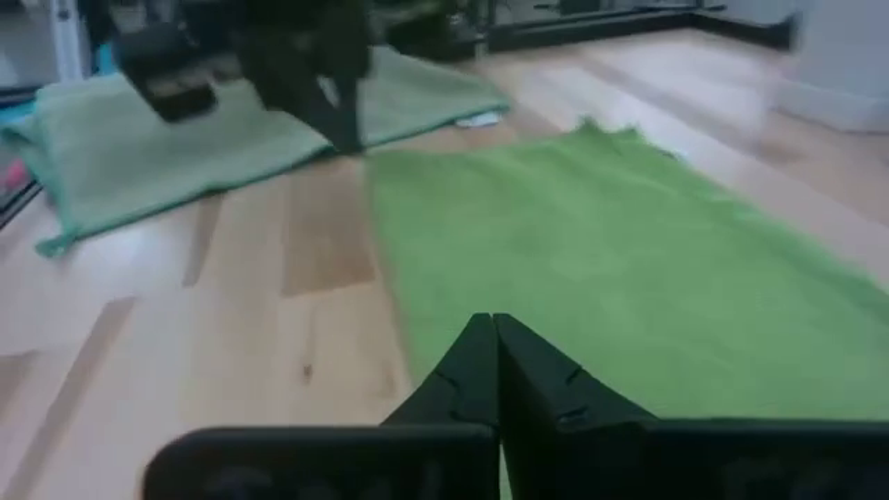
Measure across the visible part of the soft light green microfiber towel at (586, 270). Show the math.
Actual size ≈ 21.9 cm
Endpoints: (387, 268), (855, 273)
Apparent size = √((855 - 387)² + (273 - 268)²) = 468 px
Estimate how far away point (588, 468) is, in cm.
5.0
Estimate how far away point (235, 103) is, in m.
0.363
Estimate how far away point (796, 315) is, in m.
0.186
